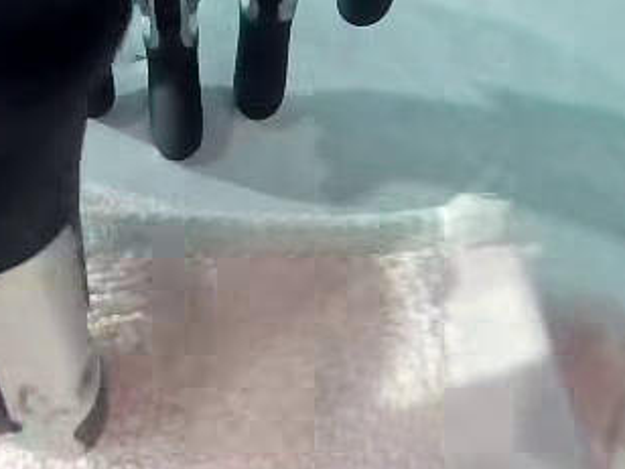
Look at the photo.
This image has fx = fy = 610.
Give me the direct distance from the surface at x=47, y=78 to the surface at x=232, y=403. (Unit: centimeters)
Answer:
7.4 centimeters
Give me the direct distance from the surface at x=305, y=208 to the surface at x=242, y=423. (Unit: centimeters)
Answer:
5.5 centimeters
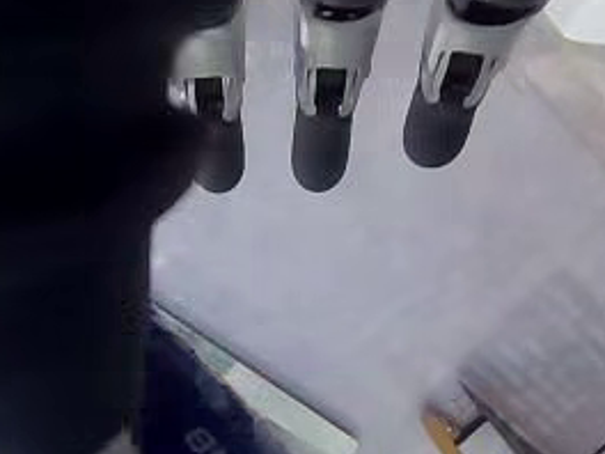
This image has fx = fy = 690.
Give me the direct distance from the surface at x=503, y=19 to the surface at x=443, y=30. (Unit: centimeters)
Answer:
1.5 centimeters
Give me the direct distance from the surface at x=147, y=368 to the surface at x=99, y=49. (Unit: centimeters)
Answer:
4.8 centimeters
